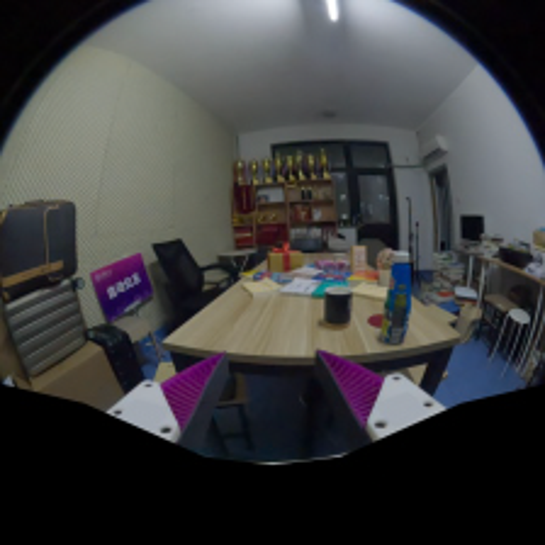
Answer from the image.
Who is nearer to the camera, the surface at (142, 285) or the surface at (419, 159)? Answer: surface at (142, 285)
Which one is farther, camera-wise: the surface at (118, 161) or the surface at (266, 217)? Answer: surface at (266, 217)
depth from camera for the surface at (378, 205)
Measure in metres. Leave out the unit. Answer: 3.4
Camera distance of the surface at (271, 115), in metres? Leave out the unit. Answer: 3.0
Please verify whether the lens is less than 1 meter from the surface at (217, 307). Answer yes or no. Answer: Yes.
